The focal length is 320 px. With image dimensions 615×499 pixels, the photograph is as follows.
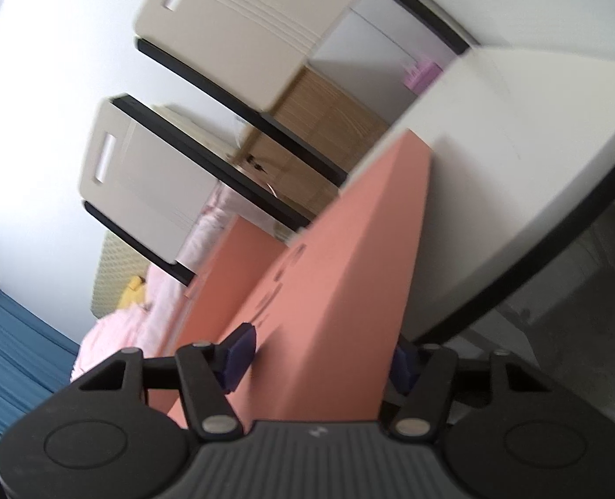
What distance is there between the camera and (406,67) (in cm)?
121.8

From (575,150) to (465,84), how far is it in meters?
0.252

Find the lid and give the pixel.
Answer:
(347, 256)

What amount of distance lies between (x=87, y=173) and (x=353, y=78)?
1101mm

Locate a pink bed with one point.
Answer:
(119, 329)

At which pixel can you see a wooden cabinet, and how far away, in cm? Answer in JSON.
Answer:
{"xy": [324, 115], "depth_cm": 97.8}

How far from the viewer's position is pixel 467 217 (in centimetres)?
23.0

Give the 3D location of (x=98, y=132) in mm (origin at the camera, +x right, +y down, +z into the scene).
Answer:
(-474, -266, 597)

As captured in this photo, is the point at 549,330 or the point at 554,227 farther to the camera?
the point at 549,330

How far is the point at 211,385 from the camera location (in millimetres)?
73

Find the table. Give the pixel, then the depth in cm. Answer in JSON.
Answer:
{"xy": [521, 168], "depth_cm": 19.8}

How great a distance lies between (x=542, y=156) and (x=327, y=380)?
0.212 meters

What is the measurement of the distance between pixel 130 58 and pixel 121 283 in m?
1.405

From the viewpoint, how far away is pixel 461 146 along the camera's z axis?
29.2cm

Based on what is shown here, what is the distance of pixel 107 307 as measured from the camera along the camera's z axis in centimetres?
211.2

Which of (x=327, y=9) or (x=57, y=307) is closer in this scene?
(x=327, y=9)

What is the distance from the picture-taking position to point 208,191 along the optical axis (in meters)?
0.641

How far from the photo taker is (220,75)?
0.495 m

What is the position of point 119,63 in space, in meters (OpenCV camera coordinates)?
(-0.930, -0.923, 1.231)

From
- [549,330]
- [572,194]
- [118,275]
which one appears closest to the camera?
[572,194]

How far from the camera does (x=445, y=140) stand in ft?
1.071
